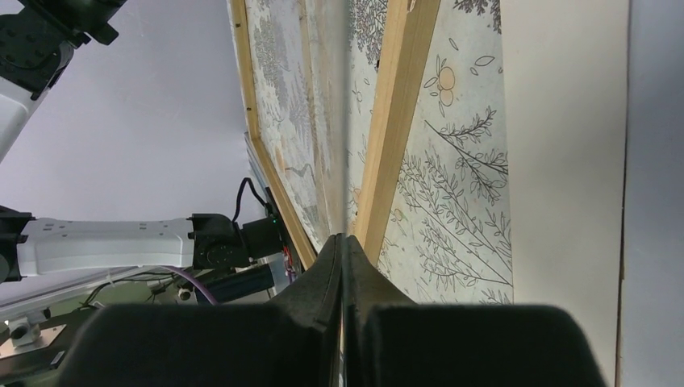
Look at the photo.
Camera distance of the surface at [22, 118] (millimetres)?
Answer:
approx. 360mm
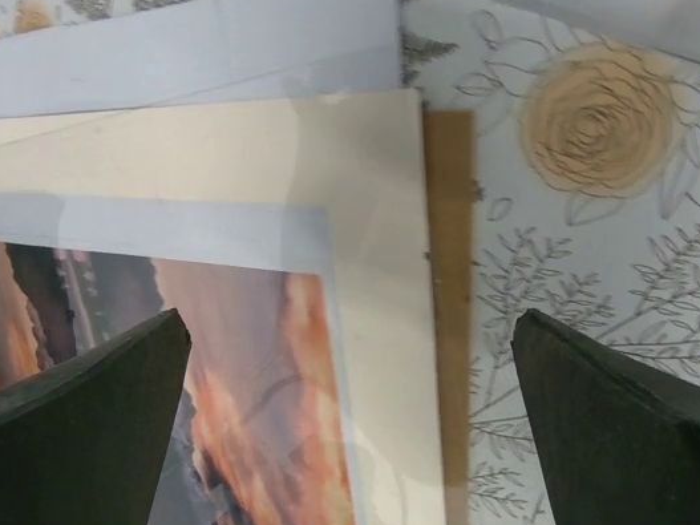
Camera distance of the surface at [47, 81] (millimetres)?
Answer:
approx. 259mm
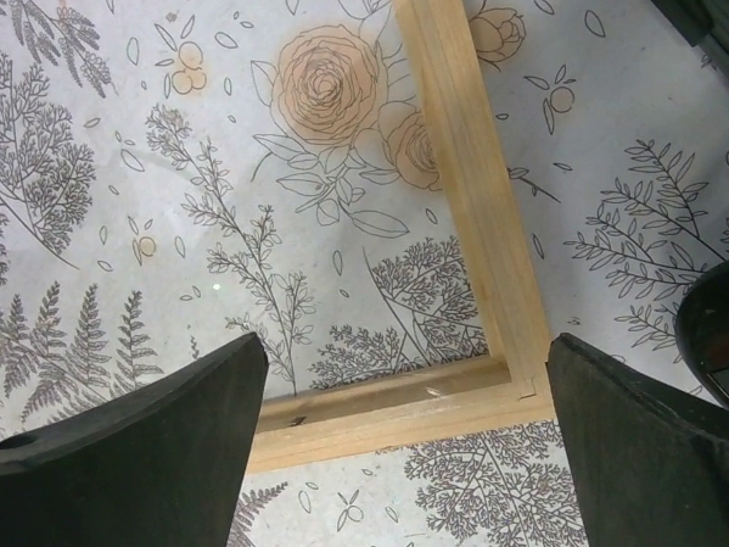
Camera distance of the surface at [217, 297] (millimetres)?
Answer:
approx. 204mm
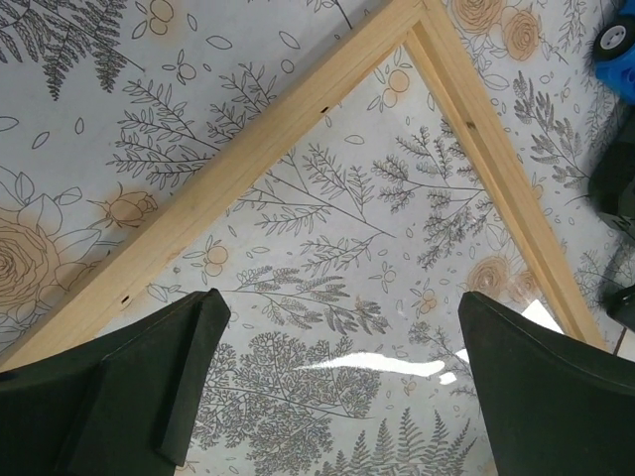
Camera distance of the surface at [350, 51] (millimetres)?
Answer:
approx. 199mm
